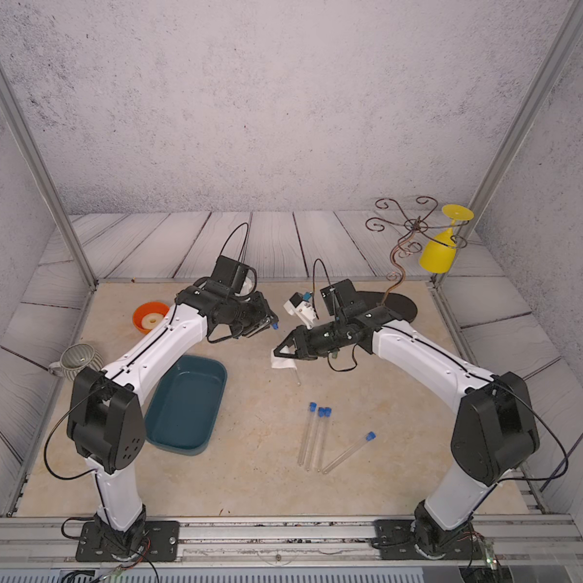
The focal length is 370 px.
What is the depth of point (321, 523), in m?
0.779
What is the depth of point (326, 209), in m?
1.073
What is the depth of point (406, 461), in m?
0.853
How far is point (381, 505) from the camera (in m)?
0.796
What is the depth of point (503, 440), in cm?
46.8
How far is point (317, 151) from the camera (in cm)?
94.7
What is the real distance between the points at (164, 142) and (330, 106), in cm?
41.2
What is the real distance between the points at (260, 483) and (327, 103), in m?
0.890
